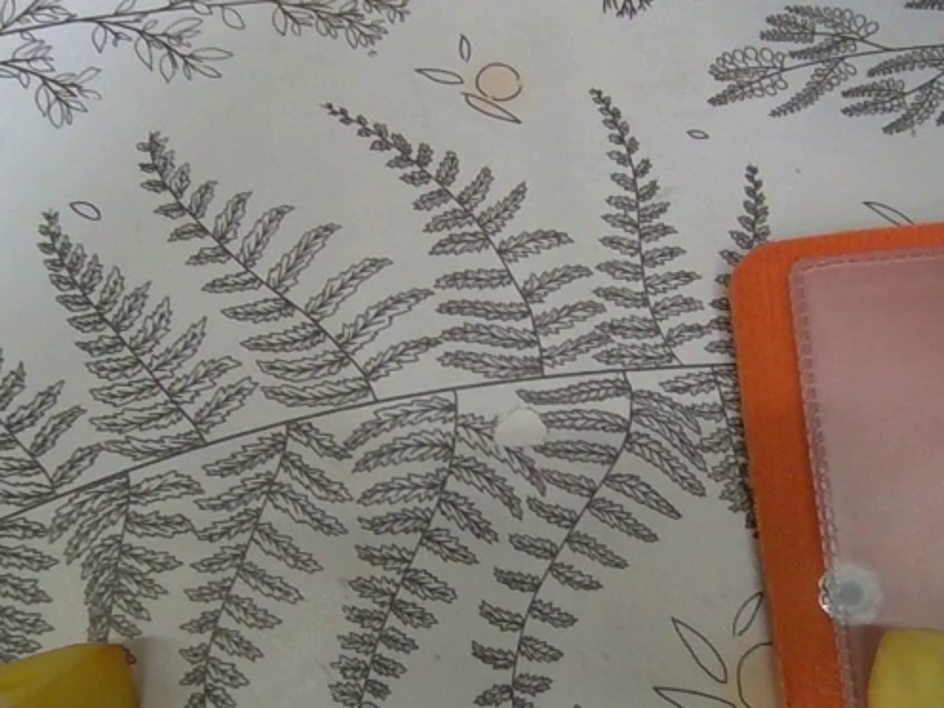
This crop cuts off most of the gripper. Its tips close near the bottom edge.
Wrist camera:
distance left right from fingers to the snap at <851, 594>? Answer in a sentence.
Answer:
It comes to 48mm right.
How far forward along the tool axis does the snap at <851, 594> sit relative to the gripper's fingertips? Tell me briefly.
Answer:
Approx. 9mm.
The snap at <851, 594> relative to the end effector axis, up/down, as seen from the wrist camera? Tell me briefly.
Answer:
Around 5mm up, I think.
